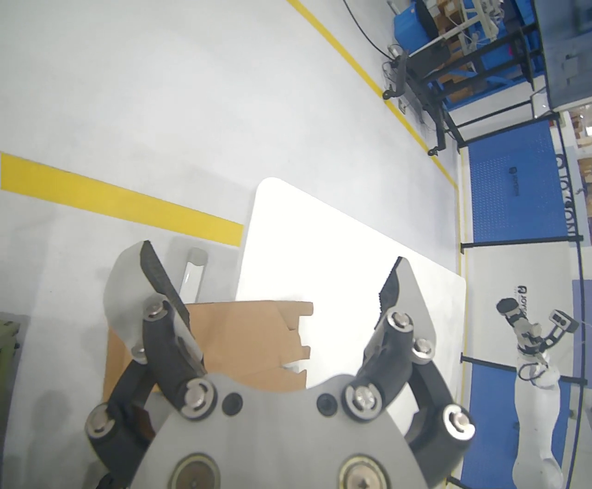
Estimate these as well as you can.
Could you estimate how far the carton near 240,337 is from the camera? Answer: 0.25 meters
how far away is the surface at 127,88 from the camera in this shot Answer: 0.72 meters
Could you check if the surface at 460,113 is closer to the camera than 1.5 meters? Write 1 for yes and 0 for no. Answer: 0
